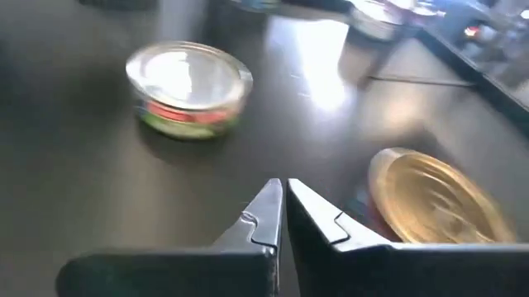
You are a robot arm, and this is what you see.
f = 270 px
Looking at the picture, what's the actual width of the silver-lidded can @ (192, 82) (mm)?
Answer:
approx. 84 mm
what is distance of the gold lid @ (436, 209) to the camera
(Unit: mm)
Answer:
approx. 158 mm
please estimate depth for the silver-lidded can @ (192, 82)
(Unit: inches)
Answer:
approx. 7.9 in
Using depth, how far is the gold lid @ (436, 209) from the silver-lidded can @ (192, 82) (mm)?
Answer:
approx. 182 mm
